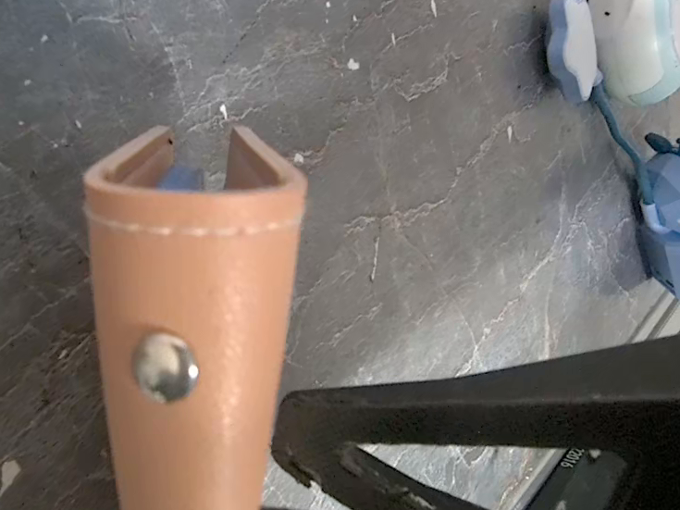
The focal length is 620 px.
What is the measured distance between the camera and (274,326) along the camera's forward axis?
0.060m

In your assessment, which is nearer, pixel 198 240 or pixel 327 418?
pixel 198 240

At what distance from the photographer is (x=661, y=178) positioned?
44.3 cm

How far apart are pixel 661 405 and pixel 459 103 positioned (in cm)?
16.7

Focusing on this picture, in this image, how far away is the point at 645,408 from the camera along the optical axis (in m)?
0.115

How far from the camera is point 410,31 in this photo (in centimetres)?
22.9

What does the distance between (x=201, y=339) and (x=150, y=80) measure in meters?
0.097

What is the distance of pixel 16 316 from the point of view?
109 mm

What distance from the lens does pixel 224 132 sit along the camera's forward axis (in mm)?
155

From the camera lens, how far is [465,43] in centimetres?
26.4

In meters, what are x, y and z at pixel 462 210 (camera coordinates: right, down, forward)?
(0.044, -0.017, 0.265)

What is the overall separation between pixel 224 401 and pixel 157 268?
1.4 cm

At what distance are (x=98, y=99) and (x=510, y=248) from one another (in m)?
0.219

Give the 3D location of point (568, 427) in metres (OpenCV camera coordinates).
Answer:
(0.037, 0.028, 0.120)

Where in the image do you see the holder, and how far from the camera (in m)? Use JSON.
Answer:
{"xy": [188, 300], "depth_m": 0.054}

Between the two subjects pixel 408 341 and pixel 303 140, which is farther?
pixel 408 341

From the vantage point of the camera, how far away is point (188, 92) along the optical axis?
14.5cm

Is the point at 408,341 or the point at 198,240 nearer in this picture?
the point at 198,240
